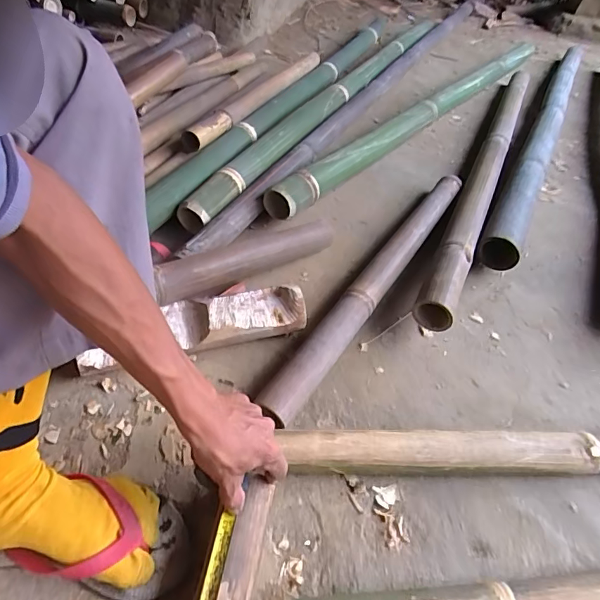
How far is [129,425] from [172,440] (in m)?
0.057

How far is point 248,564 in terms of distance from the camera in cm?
43.2

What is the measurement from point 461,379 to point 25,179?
0.577 m

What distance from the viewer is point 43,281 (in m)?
0.285

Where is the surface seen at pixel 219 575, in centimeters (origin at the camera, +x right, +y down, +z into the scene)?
(-7.4, 24.1, 41.8)

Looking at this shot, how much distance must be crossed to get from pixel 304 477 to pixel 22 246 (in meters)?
0.402

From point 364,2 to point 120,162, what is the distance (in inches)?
62.03

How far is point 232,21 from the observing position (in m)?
1.298

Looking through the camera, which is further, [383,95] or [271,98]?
[383,95]

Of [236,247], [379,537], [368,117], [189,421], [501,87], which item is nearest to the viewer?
[189,421]

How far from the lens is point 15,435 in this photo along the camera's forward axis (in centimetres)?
38.8

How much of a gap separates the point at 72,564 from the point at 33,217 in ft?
1.101

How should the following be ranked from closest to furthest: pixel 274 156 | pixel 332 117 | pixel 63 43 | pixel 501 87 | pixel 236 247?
pixel 63 43 → pixel 236 247 → pixel 274 156 → pixel 332 117 → pixel 501 87

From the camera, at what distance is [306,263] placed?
726mm

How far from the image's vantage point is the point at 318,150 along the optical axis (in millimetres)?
884

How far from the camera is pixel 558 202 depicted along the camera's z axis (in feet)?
2.982

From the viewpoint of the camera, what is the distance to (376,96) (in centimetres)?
106.0

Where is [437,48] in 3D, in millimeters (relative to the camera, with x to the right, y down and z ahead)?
(429, -789, 1315)

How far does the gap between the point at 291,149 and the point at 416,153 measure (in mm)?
307

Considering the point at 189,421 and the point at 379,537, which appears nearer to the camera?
the point at 189,421

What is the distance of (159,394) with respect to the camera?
0.359 metres

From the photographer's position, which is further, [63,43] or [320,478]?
[320,478]

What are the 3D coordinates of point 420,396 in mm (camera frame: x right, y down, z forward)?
(157, 123, 613)
